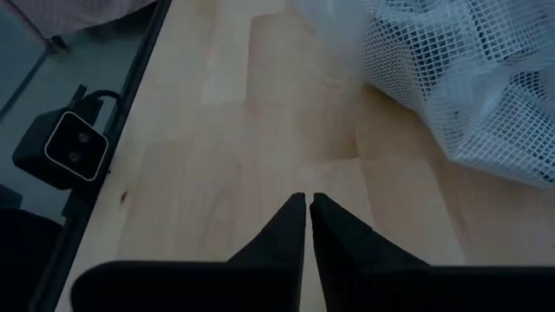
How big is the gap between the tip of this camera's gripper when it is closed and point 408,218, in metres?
0.088

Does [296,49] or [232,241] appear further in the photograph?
[296,49]

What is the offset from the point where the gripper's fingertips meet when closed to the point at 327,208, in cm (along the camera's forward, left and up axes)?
(-2.1, -0.4, 0.2)

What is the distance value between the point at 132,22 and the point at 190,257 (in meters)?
2.490

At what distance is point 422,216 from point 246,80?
0.186 metres

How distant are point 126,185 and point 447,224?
0.227m

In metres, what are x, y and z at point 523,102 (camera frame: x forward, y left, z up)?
(0.148, -0.129, 0.029)

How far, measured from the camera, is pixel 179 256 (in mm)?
179

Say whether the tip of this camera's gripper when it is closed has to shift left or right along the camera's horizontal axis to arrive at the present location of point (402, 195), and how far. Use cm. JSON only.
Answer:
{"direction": "right", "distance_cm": 6.5}

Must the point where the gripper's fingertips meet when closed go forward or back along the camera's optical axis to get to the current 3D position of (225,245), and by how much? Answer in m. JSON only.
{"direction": "forward", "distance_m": 0.069}

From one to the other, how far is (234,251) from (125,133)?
160 mm

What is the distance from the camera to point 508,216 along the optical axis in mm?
156

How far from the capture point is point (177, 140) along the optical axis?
238 mm

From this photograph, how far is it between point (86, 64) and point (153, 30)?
6.676 feet

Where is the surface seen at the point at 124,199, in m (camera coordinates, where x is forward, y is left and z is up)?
(0.214, 0.120, -0.033)

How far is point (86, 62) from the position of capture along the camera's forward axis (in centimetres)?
194.7

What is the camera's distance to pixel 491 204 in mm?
162

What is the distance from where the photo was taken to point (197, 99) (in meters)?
0.263

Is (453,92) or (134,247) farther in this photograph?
(134,247)

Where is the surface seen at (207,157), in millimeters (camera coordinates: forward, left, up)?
(221, 57, 0)

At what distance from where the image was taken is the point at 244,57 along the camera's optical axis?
284 millimetres

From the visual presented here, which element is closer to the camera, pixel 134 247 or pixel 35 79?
pixel 134 247

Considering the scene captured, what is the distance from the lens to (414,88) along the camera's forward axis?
168 mm

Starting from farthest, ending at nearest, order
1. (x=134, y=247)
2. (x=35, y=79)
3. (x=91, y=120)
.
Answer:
(x=35, y=79)
(x=91, y=120)
(x=134, y=247)

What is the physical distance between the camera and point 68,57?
203.1 centimetres

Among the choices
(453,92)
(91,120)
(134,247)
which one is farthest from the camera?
(91,120)
